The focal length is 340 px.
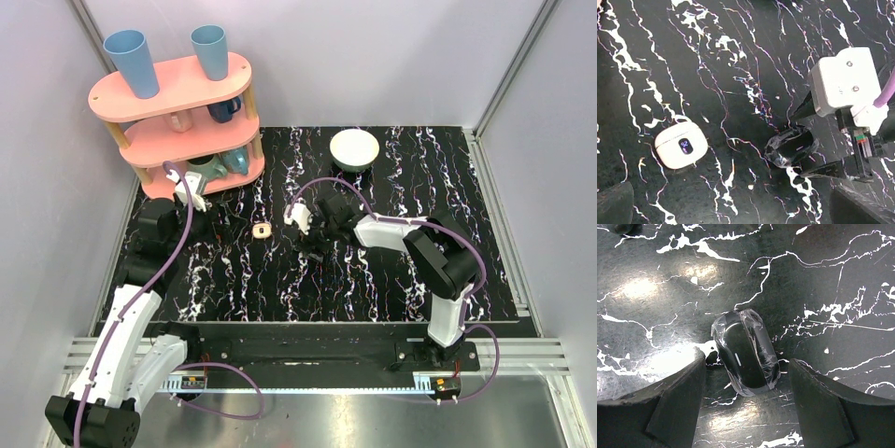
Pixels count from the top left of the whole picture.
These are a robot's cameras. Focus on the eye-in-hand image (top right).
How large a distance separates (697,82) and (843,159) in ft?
0.663

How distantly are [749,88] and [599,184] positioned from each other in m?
0.211

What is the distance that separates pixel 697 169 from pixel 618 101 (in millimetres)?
116

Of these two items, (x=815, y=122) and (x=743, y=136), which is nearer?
(x=743, y=136)

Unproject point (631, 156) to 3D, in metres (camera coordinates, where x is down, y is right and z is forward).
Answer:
(0.047, -0.123, 0.359)

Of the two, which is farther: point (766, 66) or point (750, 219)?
point (766, 66)

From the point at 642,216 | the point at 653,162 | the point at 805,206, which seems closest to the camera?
the point at 642,216

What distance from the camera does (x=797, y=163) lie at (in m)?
0.416

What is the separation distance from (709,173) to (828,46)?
26.6cm

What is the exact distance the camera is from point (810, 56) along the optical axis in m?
0.494

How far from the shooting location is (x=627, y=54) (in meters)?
0.408

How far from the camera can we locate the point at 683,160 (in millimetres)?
355

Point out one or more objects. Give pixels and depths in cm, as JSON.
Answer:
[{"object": "charging case", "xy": [680, 145], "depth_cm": 35.6}]

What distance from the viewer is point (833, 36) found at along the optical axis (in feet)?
1.716

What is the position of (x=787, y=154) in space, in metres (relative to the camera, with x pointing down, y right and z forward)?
(0.048, 0.047, 0.385)

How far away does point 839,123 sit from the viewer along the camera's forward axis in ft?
0.864

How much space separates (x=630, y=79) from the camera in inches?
15.58

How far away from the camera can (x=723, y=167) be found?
38.6 centimetres
